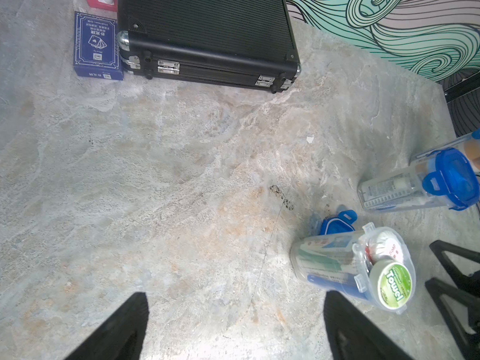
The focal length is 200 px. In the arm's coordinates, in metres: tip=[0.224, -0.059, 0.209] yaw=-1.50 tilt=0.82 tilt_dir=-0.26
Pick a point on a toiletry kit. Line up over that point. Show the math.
Toiletry kit: pixel (334, 265)
Where the gripper would land: (186, 265)
Offset right in the picture ≈ 0.163 m
Offset up in the picture ≈ 0.004 m
Picture right, in the arm's axes = (cos(yaw), sin(yaw)) = (cos(-1.50), sin(-1.50)) = (0.071, -0.997)
Picture up, in the arm's axes = (-sin(yaw), cos(yaw)) = (0.997, 0.071)
Move = offset right * picture right + offset up * picture up = 0.163 * (0.071, -0.997) + 0.004 * (0.997, 0.071) = (0.016, -0.162) m
Goal = tip + move = (0.224, -0.059) + (0.016, -0.162) = (0.240, -0.221) m
Distance to move = sqrt(0.016^2 + (-0.162)^2) = 0.163 m
Lined up before moving (within 0.02 m)? 0.163 >= 0.02, so no
